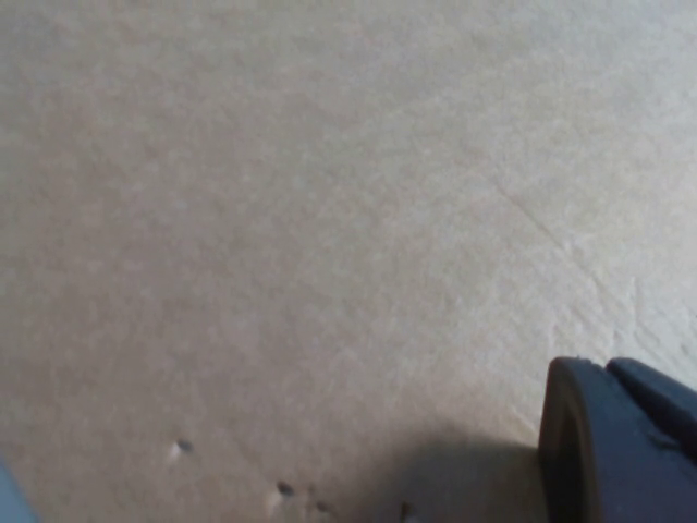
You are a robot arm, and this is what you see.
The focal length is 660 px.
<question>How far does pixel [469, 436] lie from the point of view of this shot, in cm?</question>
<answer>Looks like 11.9 centimetres.</answer>
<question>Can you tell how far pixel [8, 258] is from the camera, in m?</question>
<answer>I'd say 0.116 metres.</answer>
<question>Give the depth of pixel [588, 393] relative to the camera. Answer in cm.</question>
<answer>Roughly 10.0 centimetres from the viewpoint.</answer>
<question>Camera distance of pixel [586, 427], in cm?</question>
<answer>Close to 9.1 centimetres.</answer>
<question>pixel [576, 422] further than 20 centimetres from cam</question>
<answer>no</answer>
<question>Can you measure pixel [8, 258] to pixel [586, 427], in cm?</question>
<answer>Somewhere around 9.7 centimetres.</answer>
